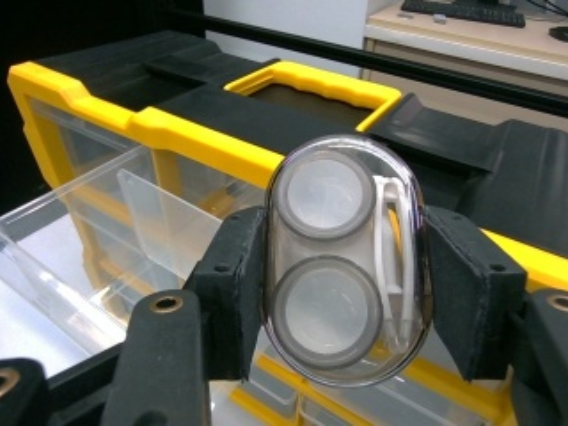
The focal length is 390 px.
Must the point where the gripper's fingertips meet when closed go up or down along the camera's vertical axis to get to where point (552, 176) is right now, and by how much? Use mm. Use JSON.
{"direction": "up", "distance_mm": 26}

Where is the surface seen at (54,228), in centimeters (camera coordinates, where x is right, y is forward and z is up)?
(-12.2, 21.4, -0.8)

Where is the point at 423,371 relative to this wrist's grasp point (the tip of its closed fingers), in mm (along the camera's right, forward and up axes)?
(61, 97, -82)

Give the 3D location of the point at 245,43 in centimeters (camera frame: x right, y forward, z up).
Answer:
(-14.3, 149.2, 65.2)

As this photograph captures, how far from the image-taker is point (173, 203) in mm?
216

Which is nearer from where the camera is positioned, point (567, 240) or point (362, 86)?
point (567, 240)

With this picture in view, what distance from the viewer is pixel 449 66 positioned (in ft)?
3.866

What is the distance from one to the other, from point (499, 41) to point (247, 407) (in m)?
1.237

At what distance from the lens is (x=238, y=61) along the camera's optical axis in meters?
0.327

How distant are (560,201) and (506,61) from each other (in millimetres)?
1131

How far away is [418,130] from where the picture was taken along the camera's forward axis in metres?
0.228

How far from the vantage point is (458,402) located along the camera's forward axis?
0.656 feet

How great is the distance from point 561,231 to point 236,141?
0.161 m

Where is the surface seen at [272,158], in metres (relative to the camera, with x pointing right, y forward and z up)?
(-0.005, 0.196, 0.027)

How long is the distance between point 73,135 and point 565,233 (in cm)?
32.5

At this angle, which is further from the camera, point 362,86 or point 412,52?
point 412,52

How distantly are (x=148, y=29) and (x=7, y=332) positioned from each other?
118.0 centimetres

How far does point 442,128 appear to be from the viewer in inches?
9.61

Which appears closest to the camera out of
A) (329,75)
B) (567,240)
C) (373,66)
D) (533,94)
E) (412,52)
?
(567,240)

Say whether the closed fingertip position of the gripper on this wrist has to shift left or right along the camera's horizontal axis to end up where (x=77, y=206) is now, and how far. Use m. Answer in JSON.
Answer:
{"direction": "left", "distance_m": 0.130}

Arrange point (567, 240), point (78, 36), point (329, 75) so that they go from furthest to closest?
point (78, 36) > point (329, 75) > point (567, 240)

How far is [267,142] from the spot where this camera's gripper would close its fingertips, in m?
0.112

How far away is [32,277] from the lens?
0.175 metres

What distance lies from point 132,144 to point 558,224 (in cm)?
23.7

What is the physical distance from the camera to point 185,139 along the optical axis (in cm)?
21.9

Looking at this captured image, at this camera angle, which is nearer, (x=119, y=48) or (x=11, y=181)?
(x=119, y=48)

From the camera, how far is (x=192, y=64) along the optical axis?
0.303 metres
